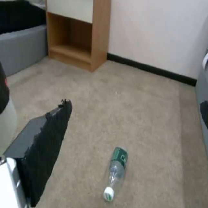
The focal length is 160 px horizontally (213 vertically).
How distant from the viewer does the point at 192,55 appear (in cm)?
121.6

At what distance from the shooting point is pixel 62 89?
40.13 inches

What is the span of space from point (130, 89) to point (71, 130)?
521 mm

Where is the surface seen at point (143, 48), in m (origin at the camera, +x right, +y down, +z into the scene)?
(0.350, -0.366, 1.364)

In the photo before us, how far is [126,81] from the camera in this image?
1.206 m

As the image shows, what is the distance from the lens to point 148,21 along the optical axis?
4.204ft

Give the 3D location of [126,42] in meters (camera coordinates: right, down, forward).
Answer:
(0.209, -0.412, 1.409)

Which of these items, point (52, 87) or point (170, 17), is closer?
point (52, 87)

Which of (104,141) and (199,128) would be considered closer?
(104,141)

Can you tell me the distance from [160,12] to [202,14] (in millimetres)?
312

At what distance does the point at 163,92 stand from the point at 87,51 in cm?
69.0

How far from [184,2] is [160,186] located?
1075 mm

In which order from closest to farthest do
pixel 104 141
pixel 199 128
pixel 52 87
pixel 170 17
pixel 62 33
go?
pixel 104 141 < pixel 199 128 < pixel 52 87 < pixel 170 17 < pixel 62 33

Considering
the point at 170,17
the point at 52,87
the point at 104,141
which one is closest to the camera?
the point at 104,141

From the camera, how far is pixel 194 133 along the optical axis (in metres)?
0.805

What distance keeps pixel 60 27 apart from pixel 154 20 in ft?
2.609

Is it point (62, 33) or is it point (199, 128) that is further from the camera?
point (62, 33)

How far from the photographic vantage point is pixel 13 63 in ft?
3.537

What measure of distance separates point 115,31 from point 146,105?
68.4 cm

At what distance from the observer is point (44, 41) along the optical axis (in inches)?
52.45

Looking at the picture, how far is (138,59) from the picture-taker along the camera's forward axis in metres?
1.408

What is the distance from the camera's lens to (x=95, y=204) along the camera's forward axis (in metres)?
0.504

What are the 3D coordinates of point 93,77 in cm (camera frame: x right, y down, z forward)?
(-7.4, -15.1, 120.3)
